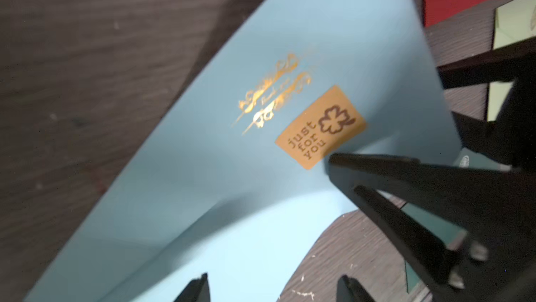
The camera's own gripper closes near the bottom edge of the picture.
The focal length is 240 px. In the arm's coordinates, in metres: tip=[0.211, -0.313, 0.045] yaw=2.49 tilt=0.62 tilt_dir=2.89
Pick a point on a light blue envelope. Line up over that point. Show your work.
Light blue envelope: pixel (213, 203)
Spot straight below the gripper: (233, 254)
Error right in the image ≈ -0.010 m
Error up in the image ≈ 0.028 m
Image right, in the arm's axes = (cos(yaw), sin(yaw)) = (cos(2.49), sin(2.49)) = (-0.795, 0.606)
Image up, in the arm's axes = (-sin(yaw), cos(yaw)) = (-0.606, -0.795)
Move = error right × image right + error up × image up = -0.010 × (-0.795, 0.606) + 0.028 × (-0.606, -0.795) = (-0.009, -0.028) m
Goal = tip + move = (0.211, -0.313) + (-0.009, -0.028) = (0.202, -0.341) m
Length of the move = √((-0.009)² + (-0.028)²) = 0.029 m
Lined up before the move (within 0.02 m)? 0.029 ≥ 0.02, so no
